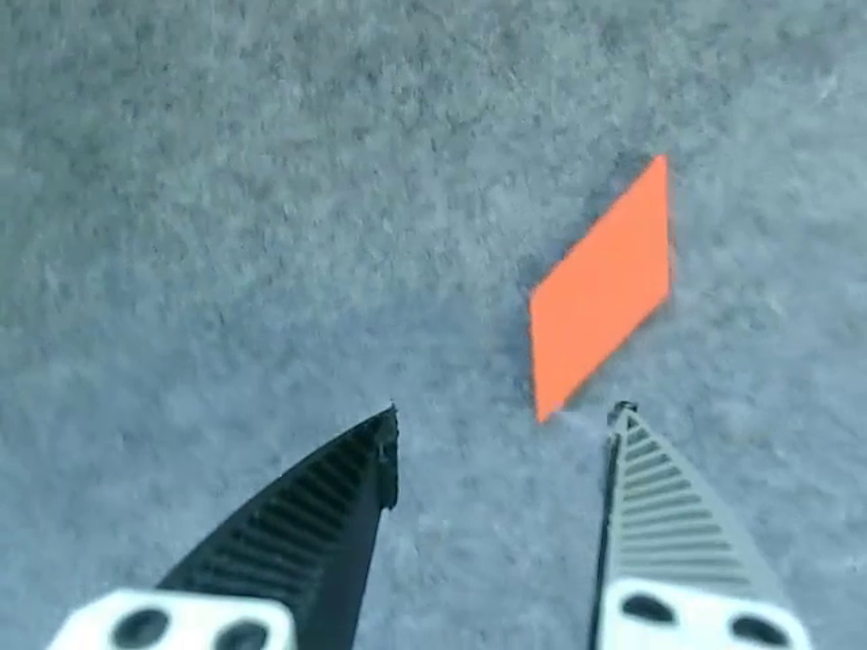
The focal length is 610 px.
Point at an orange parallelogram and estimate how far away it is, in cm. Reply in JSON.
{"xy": [603, 287], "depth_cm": 15.8}
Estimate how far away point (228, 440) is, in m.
0.195
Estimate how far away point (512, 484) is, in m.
0.178
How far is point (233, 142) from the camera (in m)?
0.181
